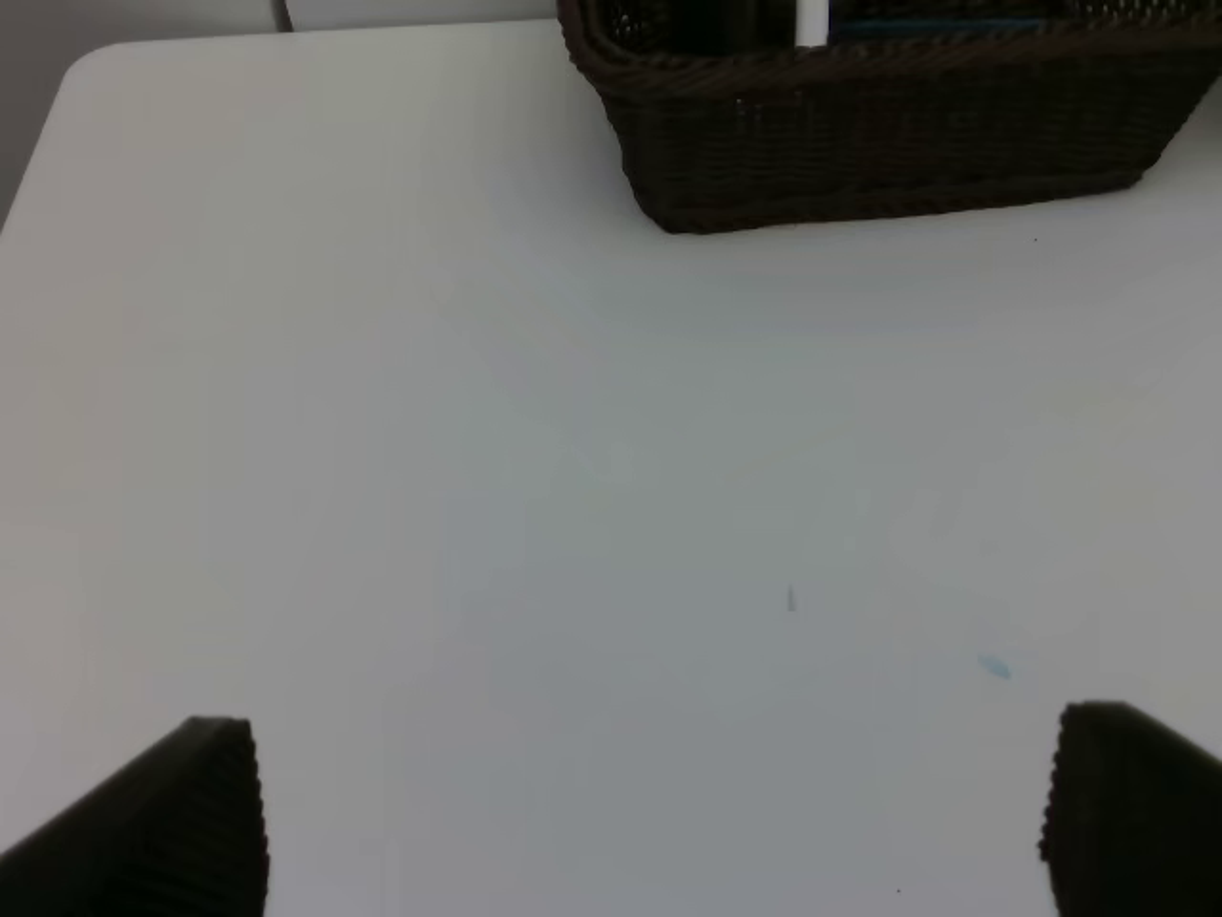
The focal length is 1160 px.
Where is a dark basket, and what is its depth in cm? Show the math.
Position in the image: (879, 153)
Endpoints: (608, 117), (1188, 117)
Span in the image = 1188 - 608 = 580 px
True span: about 24.1 cm
Depth = focal length * true span / span in the image = 1160 * 24.1 / 580 = 48.2 cm
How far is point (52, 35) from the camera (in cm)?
64.3
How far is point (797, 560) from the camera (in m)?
0.429
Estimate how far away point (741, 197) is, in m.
0.505
